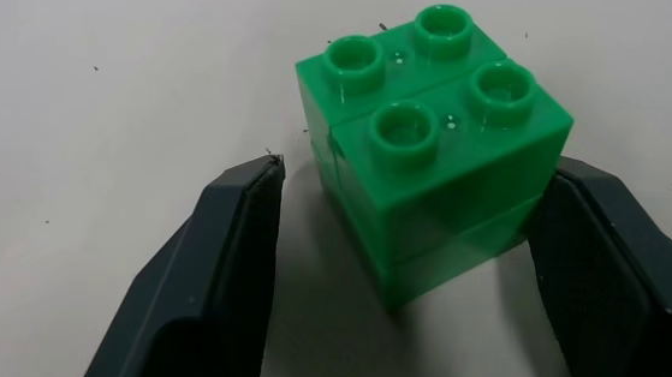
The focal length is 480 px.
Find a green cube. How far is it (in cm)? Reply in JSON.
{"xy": [438, 138], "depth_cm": 6.9}
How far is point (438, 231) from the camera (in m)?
0.08
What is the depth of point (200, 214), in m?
0.07
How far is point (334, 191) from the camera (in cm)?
9.0
